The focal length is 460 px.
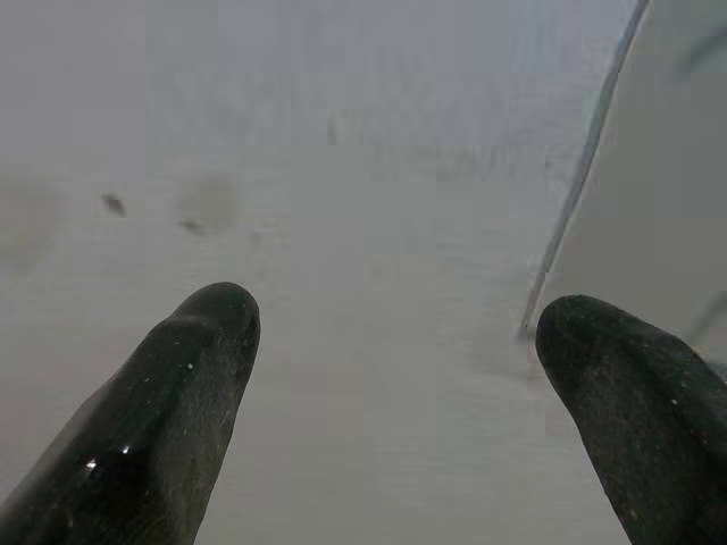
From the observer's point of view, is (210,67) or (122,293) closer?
(210,67)

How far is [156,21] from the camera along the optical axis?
0.526 ft

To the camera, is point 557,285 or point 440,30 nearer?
point 440,30

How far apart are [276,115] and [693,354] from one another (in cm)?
15.2

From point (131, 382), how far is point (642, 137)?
181 mm

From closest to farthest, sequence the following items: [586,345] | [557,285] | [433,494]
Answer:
[586,345] → [557,285] → [433,494]

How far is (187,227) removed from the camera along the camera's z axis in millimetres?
193

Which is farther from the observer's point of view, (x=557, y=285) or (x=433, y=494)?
(x=433, y=494)

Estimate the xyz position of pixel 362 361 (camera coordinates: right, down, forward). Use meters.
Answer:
(-0.004, 0.042, 0.214)

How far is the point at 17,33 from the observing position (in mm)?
163

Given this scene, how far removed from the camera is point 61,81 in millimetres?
170

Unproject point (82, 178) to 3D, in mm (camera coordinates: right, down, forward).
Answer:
(-120, -39, 186)

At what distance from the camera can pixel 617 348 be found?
0.08 metres

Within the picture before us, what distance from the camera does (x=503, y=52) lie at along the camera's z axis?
0.525 feet

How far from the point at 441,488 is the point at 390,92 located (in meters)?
0.20

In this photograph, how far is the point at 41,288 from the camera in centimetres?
20.7

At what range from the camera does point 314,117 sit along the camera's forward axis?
0.17 meters

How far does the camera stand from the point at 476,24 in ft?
0.52

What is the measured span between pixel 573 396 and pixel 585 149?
4.55 inches

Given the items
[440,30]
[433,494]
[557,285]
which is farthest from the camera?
[433,494]

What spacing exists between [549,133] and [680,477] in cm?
13.6

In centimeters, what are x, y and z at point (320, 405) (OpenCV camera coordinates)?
(-2.5, 6.6, 22.6)

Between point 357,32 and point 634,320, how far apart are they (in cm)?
13.3
